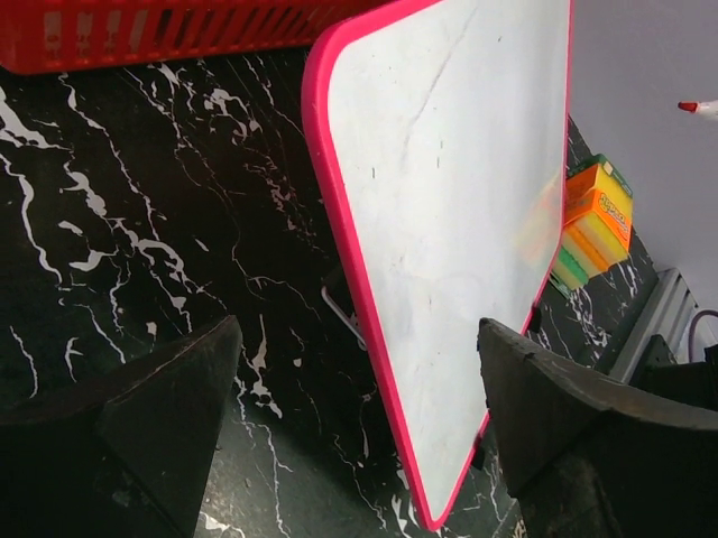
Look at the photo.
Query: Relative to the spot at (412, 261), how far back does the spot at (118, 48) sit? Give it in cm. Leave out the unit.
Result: 6.5
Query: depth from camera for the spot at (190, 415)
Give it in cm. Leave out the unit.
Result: 10.7
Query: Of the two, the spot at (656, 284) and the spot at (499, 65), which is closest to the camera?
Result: spot at (499, 65)
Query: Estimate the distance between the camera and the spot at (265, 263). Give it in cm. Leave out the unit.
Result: 29.0
